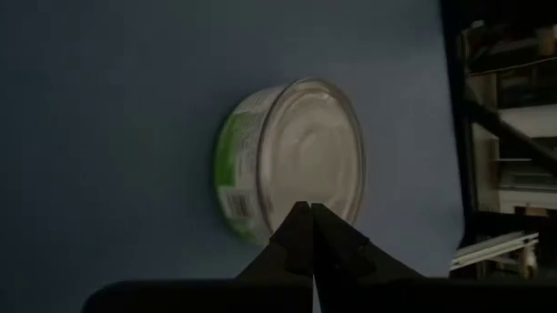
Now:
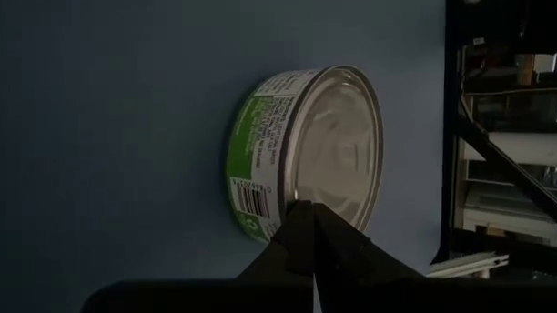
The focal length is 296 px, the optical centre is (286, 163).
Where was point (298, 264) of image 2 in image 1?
on the gripper
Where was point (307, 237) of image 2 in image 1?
on the gripper
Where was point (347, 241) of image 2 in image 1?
on the gripper
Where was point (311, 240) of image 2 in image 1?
on the gripper
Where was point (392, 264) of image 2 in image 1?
on the gripper
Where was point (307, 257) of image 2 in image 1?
on the gripper
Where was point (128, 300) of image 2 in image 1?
on the gripper
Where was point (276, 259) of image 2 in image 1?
on the gripper
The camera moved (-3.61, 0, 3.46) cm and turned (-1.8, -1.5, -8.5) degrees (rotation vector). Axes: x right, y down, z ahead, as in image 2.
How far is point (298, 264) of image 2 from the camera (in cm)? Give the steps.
Same point in image 1: it moves with the camera, so can't triangulate
Depth by eye ≈ 6.2 cm
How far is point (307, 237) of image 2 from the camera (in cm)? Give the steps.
Same point in image 1: it moves with the camera, so can't triangulate
Depth by eye ≈ 7.5 cm
